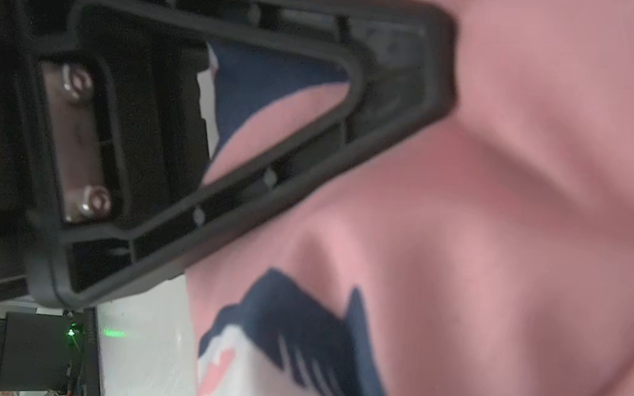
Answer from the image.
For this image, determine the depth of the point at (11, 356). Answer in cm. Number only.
31.0
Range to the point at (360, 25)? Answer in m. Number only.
0.066
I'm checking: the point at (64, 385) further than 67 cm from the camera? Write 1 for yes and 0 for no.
0
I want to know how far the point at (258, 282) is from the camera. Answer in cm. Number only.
6.8
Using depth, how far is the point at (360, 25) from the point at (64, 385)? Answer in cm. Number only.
41.2
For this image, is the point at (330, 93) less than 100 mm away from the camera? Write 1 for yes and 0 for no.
1
